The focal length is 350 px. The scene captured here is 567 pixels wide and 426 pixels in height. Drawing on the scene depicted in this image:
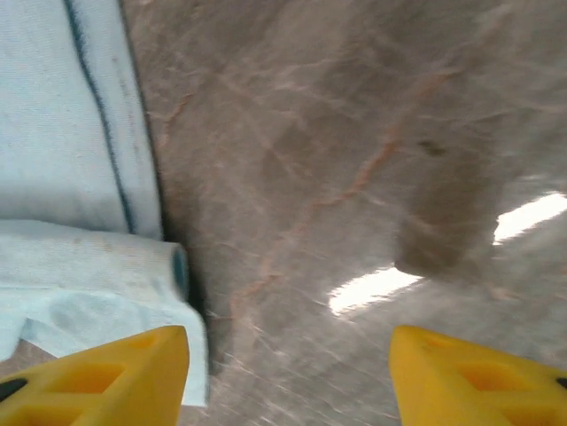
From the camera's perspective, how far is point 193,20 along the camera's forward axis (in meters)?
0.092

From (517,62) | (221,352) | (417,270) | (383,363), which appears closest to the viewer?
(517,62)

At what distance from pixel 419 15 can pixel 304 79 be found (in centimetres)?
3.0

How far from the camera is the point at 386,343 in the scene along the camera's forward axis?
120mm

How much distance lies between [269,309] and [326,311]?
2.2 centimetres

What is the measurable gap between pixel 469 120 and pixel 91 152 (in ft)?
0.396

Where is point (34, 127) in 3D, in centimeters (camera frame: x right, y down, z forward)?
(-9.3, -3.0, 12.6)

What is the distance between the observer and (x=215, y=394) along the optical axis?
16.7 centimetres

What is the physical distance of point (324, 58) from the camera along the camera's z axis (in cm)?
8.6

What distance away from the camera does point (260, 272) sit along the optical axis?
0.124 m

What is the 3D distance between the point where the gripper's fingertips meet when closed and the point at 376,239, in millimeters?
39

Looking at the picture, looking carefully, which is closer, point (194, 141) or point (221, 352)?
point (194, 141)

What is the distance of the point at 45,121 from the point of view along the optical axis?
0.123 m

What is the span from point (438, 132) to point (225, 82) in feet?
0.192

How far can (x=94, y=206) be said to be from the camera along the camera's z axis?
13.5cm

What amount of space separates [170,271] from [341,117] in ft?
0.248

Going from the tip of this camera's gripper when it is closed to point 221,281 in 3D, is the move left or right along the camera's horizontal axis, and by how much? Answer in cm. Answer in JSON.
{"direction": "left", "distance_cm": 2.5}

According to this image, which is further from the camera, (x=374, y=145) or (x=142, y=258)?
(x=142, y=258)

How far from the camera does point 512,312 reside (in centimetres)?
10.1

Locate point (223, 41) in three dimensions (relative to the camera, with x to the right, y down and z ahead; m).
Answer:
(-0.017, -0.045, 0.092)

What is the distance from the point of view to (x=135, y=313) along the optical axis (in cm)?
13.9

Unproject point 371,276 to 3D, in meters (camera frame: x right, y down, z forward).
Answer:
(0.027, 0.021, 0.110)

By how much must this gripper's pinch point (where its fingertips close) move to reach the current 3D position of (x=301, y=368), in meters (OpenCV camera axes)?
(0.005, 0.029, 0.046)

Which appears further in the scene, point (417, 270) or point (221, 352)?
point (221, 352)

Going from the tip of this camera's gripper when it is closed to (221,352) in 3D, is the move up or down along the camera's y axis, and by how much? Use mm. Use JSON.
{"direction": "down", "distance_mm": 27}

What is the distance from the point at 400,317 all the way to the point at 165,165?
0.093m

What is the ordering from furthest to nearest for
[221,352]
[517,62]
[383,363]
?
[221,352] → [383,363] → [517,62]
